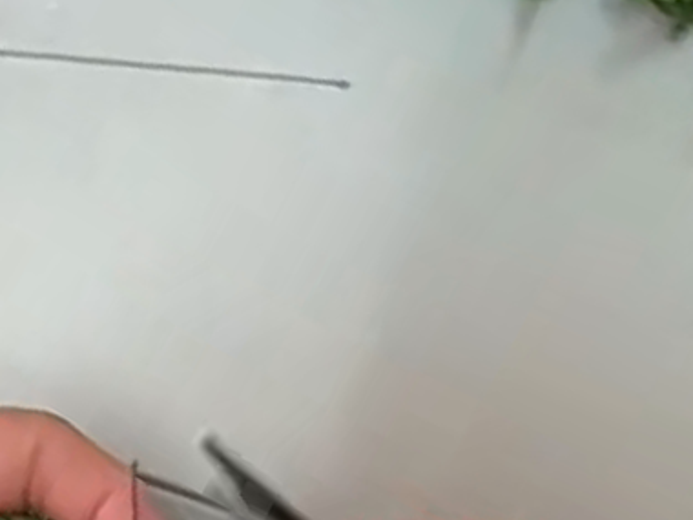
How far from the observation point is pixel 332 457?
13.00 inches

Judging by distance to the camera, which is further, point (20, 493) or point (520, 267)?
point (520, 267)

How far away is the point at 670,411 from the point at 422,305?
0.068 meters

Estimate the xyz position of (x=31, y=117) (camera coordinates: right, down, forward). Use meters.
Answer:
(-0.087, -0.040, 0.347)

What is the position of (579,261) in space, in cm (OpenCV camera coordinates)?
(6.1, 0.1, 35.8)

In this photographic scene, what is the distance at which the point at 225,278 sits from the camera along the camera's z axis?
1.121 feet

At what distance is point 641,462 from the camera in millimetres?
343

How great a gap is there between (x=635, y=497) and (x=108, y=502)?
6.19 inches

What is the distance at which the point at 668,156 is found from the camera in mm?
371

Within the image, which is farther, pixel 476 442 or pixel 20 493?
pixel 476 442

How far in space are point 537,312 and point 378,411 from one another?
2.01 inches

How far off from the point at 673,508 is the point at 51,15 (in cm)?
21.1

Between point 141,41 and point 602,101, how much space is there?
0.130 meters

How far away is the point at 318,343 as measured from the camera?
0.340 m

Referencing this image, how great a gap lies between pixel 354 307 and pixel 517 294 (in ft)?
0.143

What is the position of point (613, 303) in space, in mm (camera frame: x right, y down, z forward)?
(69, 12, 356)

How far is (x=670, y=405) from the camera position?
0.348 m

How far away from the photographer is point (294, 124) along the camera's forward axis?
0.359m

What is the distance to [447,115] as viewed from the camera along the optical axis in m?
0.365

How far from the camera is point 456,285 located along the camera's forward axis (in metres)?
0.351
